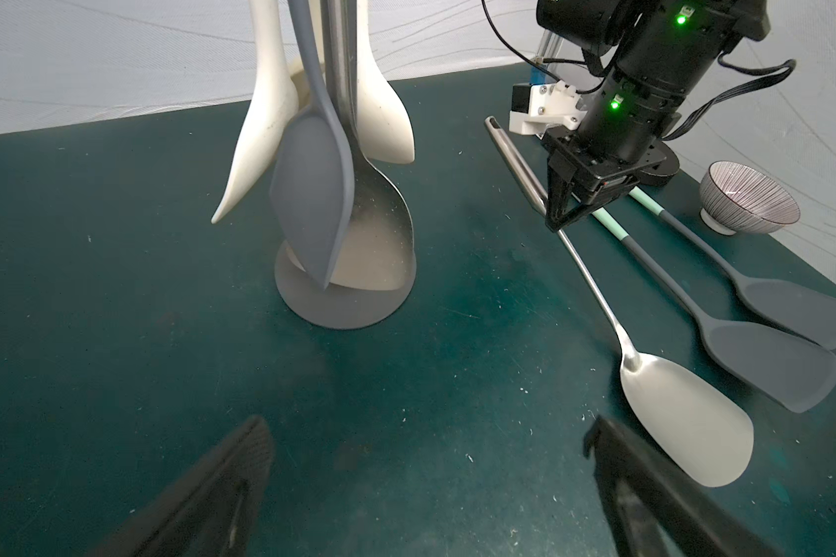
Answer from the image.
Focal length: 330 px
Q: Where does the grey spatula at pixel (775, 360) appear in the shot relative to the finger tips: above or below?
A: In the shot, the grey spatula at pixel (775, 360) is above the finger tips.
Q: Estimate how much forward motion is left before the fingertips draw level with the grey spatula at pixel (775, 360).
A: The grey spatula at pixel (775, 360) is 17.2 cm ahead.
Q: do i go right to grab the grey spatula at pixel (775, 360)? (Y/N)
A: Y.
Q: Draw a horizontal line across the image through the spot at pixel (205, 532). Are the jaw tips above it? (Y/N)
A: Y.
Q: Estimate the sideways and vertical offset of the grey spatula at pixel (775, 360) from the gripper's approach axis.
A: Aligning the claw with the grey spatula at pixel (775, 360) in gripper coordinates takes 32.3 cm to the right and 14.0 cm down.
